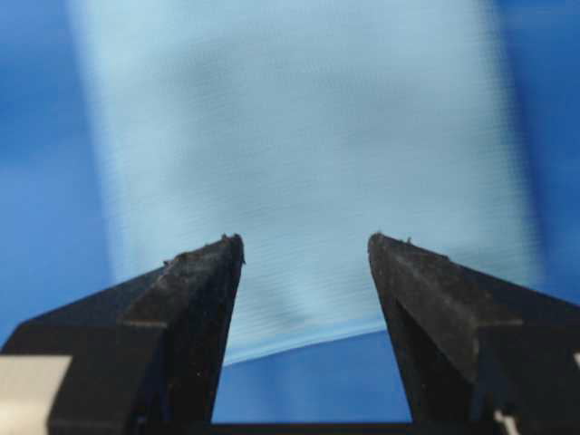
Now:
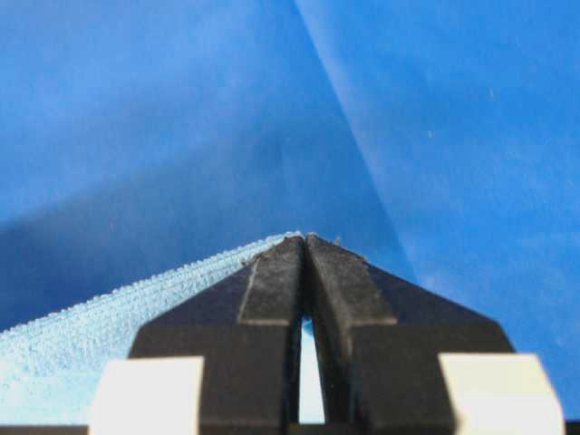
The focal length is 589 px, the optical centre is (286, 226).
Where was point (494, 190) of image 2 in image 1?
out of view
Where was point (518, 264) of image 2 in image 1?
out of view
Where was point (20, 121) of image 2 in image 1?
out of view
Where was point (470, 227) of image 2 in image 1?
out of view
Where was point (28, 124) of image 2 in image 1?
out of view
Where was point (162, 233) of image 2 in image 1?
out of view
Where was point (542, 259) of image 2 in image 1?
out of view
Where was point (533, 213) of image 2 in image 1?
out of view
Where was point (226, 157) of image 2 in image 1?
out of view
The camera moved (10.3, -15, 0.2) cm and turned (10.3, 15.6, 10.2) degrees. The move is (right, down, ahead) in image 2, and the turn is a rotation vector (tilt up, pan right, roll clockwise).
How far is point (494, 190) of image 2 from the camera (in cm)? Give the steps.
Match in image 1: out of view, so can't triangulate
Estimated depth ≈ 25.5 cm
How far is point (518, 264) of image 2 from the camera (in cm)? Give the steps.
Match in image 1: out of view, so can't triangulate
Estimated depth ≈ 24.9 cm
